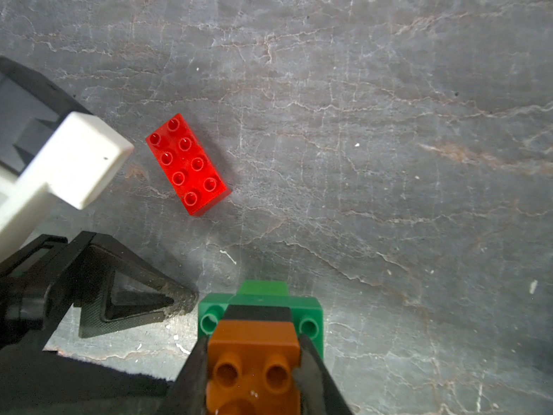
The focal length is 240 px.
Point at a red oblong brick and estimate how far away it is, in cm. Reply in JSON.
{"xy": [187, 165], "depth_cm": 16.9}
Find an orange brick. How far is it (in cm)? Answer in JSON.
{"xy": [252, 363], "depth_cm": 8.1}
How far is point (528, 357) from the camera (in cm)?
15.6
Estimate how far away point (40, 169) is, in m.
0.085
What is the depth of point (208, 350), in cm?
8.2
